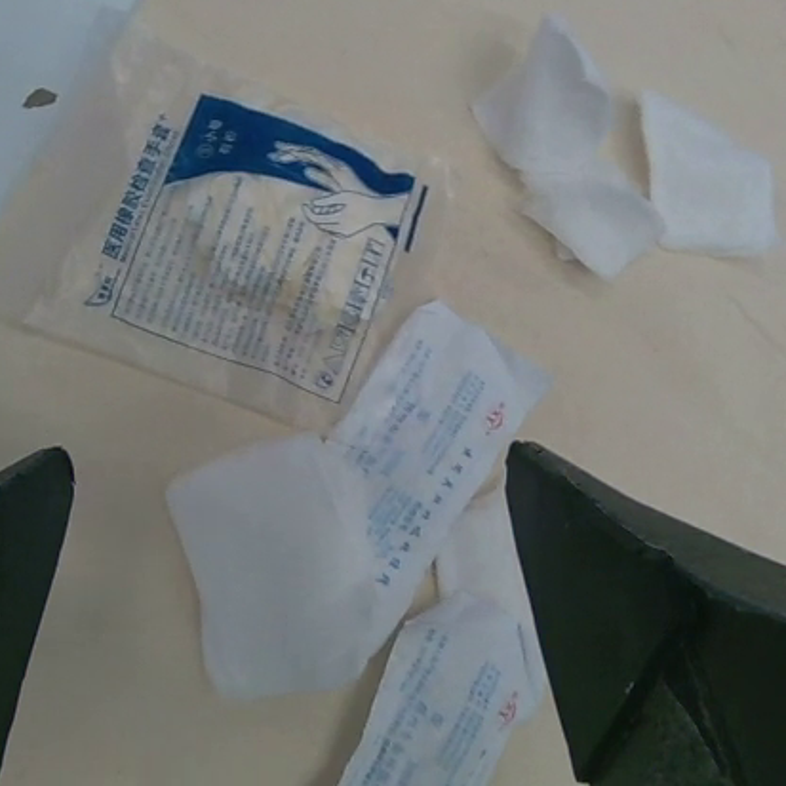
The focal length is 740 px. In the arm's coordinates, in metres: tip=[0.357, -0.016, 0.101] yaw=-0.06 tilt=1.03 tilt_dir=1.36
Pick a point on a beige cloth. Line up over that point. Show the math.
Beige cloth: pixel (746, 396)
Going straight down, the gripper lands at: (236, 459)
Offset right in the image ≈ 0.196 m
Offset up in the image ≈ 0.025 m
Image right, in the arm's axes = (cos(yaw), sin(yaw)) = (cos(-0.06), sin(-0.06)) = (0.998, -0.060)
Image up, in the arm's axes = (-sin(yaw), cos(yaw)) = (0.060, 0.998)
Move = offset right × image right + offset up × image up = 0.196 × (0.998, -0.060) + 0.025 × (0.060, 0.998) = (0.197, 0.013) m
Target = tip + move = (0.357, -0.016) + (0.197, 0.013) = (0.554, -0.003) m
Distance to move = √(0.197² + 0.013²) = 0.197 m
Lined up before moving (within 0.02 m)? 0.197 ≥ 0.02, so no
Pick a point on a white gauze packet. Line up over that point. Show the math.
White gauze packet: pixel (227, 244)
Going straight down, the gripper lands at: (236, 459)
Offset right in the image ≈ -0.005 m
Offset up in the image ≈ 0.067 m
Image right, in the arm's axes = (cos(yaw), sin(yaw)) = (cos(-0.06), sin(-0.06)) = (0.998, -0.060)
Image up, in the arm's axes = (-sin(yaw), cos(yaw)) = (0.060, 0.998)
Move = offset right × image right + offset up × image up = -0.005 × (0.998, -0.060) + 0.067 × (0.060, 0.998) = (-0.001, 0.067) m
Target = tip + move = (0.357, -0.016) + (-0.001, 0.067) = (0.356, 0.051) m
Distance to move = √((-0.001)² + 0.067²) = 0.067 m
Lined up before moving (within 0.02 m)? 0.067 ≥ 0.02, so no
